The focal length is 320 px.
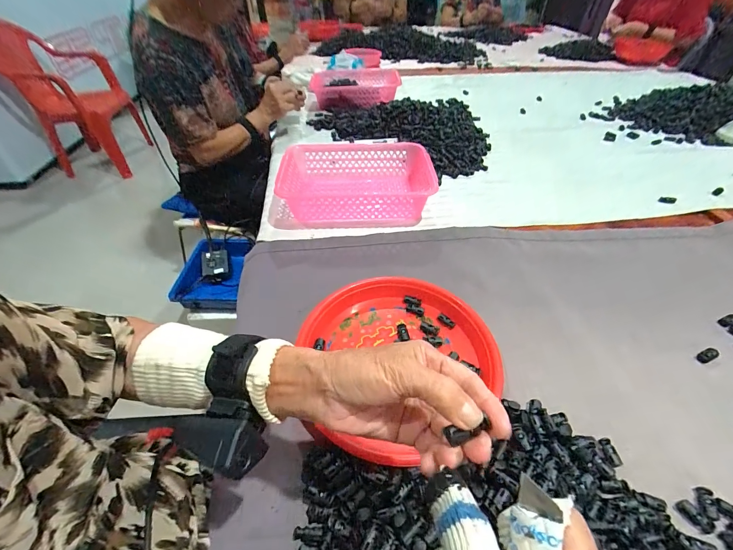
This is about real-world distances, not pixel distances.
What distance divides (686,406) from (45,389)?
646mm

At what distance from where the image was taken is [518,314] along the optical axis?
503mm

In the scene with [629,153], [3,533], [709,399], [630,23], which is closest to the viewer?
[3,533]

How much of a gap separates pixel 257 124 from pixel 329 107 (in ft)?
1.072

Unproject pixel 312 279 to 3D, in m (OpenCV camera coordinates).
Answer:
(-0.098, 0.009, 0.587)

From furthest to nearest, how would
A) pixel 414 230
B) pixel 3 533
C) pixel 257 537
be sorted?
pixel 414 230 > pixel 257 537 > pixel 3 533

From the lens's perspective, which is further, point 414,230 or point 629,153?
point 629,153

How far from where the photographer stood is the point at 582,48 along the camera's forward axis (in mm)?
1715

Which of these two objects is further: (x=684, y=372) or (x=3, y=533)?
(x=684, y=372)

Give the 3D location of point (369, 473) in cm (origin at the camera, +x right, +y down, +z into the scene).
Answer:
(0.3, 20.1, 32.4)

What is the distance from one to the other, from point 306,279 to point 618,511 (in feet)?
1.645

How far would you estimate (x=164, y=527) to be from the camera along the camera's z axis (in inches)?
10.87

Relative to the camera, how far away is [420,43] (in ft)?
5.387

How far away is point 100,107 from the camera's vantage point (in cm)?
172.3

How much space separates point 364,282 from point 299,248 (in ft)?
0.554

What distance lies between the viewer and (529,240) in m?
0.597

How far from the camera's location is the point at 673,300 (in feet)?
1.663

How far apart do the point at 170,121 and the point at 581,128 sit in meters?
1.163

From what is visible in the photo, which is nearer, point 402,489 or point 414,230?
point 402,489

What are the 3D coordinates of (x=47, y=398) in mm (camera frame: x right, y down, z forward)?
(-213, 83, 215)

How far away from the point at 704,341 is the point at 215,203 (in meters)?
1.158

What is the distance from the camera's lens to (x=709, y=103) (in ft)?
3.161

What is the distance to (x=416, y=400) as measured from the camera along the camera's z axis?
0.229 metres
